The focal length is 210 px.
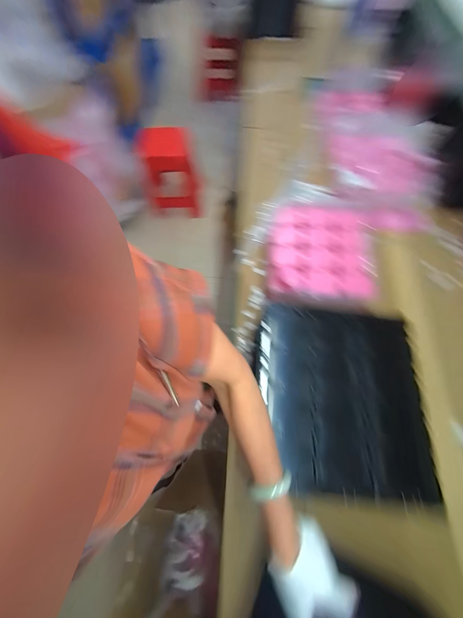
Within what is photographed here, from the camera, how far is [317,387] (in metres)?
0.45

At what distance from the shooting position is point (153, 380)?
0.673 ft

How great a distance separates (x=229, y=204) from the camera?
1639 mm

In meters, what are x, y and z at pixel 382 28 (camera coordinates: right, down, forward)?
(0.926, -1.717, 1.308)

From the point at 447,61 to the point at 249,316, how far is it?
46.39 inches

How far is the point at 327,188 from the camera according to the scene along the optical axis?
0.84 metres

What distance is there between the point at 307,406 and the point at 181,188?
6.832 feet

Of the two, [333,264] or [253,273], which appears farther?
[253,273]

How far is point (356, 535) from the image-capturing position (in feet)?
1.57

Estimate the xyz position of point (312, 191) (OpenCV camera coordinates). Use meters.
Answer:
(0.325, -0.473, 0.859)

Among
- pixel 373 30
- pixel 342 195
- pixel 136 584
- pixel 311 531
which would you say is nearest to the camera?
pixel 311 531

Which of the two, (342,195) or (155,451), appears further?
(342,195)

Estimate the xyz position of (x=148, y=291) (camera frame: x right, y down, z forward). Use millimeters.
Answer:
(-72, -15, 185)

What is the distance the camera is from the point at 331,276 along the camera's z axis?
0.64m

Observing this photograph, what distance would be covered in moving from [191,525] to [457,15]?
171.3 centimetres

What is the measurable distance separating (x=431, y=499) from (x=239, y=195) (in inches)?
74.56

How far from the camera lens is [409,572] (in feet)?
1.40

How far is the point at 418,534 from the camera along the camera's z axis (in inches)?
18.64

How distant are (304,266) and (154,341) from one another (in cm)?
55.9

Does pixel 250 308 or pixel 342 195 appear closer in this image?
pixel 250 308

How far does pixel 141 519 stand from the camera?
1.932ft

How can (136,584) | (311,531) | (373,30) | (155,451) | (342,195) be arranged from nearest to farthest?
(155,451), (311,531), (136,584), (342,195), (373,30)

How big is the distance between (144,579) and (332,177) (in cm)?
146.5
